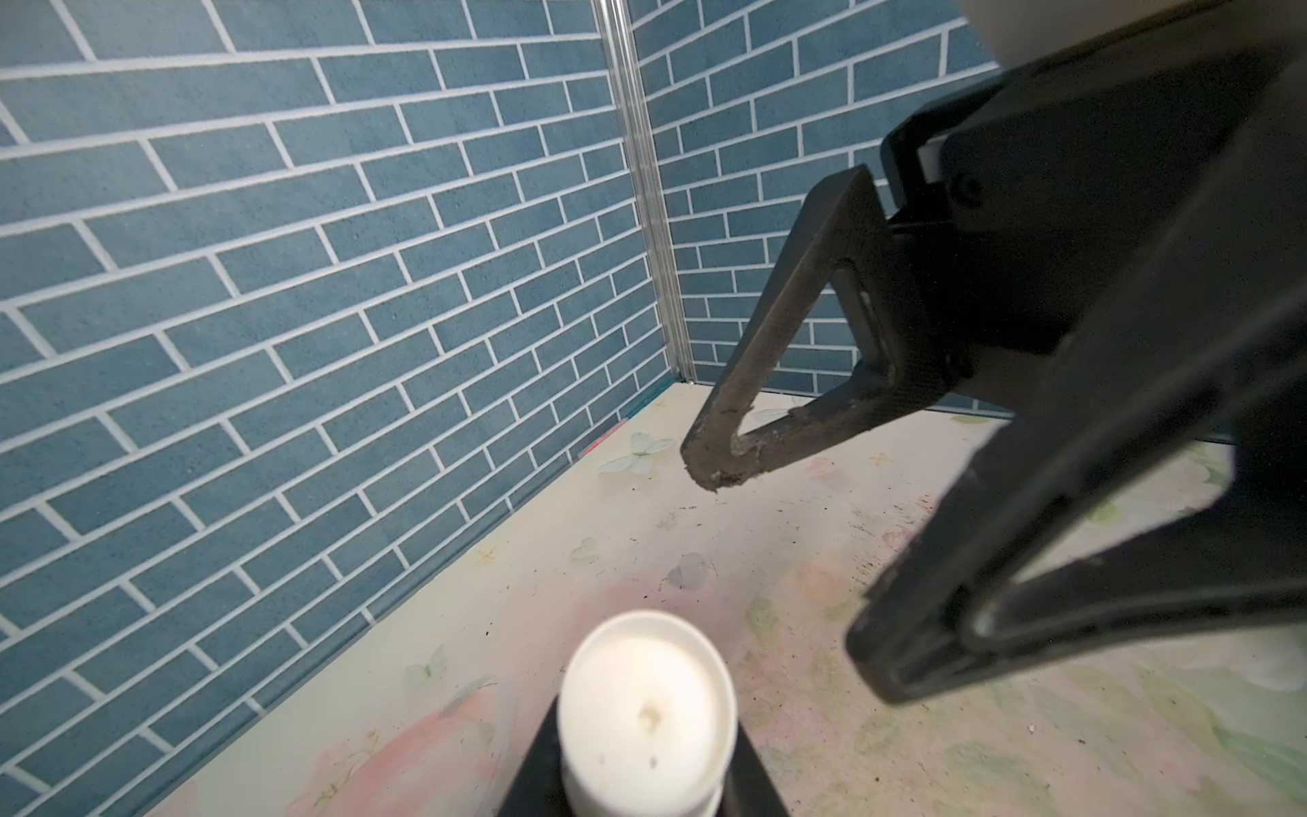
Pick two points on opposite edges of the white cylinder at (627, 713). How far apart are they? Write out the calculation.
True span ≈ 2.4 cm
Opposite edges: (557, 713), (736, 713)
Apparent span = 736 - 557 = 179 px
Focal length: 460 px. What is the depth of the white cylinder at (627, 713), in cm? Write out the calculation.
Distance = focal length · true span / apparent span = 460 · 2.4 / 179 = 6.2 cm
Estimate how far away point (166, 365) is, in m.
0.396
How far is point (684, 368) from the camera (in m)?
0.885
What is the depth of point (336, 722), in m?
0.434
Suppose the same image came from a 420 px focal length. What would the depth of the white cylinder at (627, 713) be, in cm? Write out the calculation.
Distance = focal length · true span / apparent span = 420 · 2.4 / 179 = 5.6 cm
